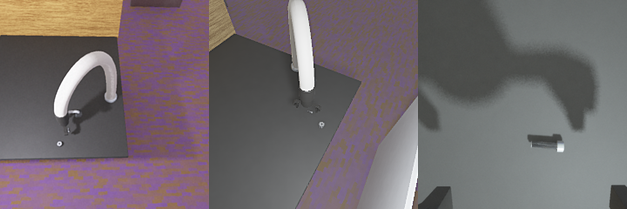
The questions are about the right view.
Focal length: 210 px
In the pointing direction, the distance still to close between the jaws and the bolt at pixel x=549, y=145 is 4.1 cm.
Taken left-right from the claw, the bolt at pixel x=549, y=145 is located 1.5 cm right.
